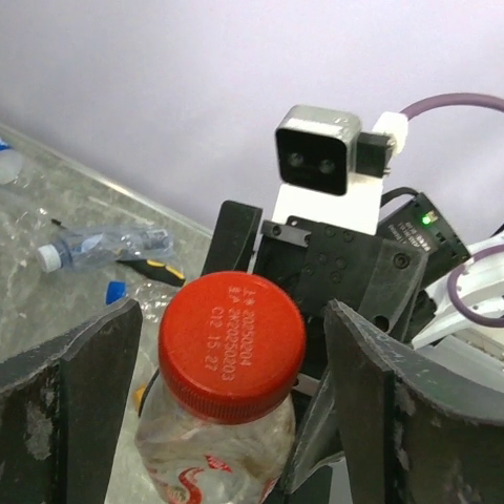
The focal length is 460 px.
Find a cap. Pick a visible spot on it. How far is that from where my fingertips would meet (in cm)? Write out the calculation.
Where the fingertips would meet: pixel (231, 308), depth ≈ 14.9 cm
Cap: pixel (230, 333), depth ≈ 11.7 cm
Ahead = object depth - fingertip depth = 11.7 - 14.9 = -3.2 cm
Right of the fingertips ≈ 0.1 cm
Down from the fingertips ≈ 0.3 cm
Total distance = sqrt(ahead^2 + right^2 + down^2) = sqrt((-3.2)^2 + 0.1^2 + 0.3^2) = 3.2 cm
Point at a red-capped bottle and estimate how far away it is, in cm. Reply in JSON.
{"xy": [203, 471], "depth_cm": 16.8}
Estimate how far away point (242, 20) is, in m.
0.561
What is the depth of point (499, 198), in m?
0.658
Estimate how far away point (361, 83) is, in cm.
58.3
